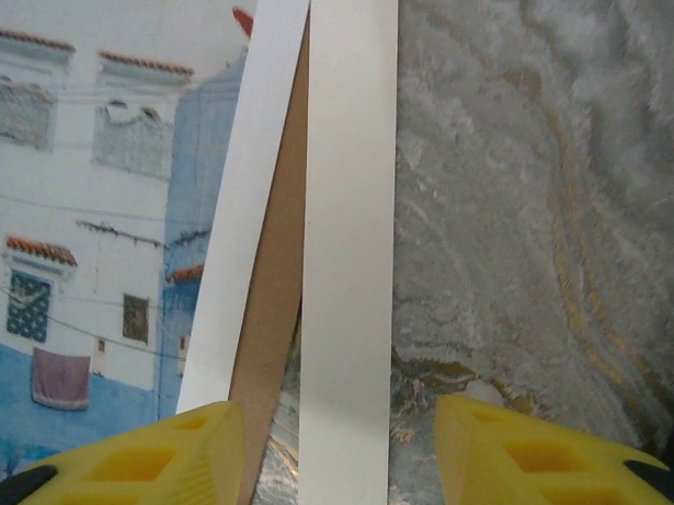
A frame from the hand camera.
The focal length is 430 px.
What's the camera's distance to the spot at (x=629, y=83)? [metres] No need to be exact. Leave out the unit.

0.11

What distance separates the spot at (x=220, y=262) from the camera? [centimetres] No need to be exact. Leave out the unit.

13

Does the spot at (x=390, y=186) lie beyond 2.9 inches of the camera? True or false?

true

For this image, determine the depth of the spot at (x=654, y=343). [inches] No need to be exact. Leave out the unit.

4

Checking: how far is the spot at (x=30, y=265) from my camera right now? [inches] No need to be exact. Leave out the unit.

6

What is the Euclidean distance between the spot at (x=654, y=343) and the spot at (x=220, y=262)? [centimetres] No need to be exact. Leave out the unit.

12

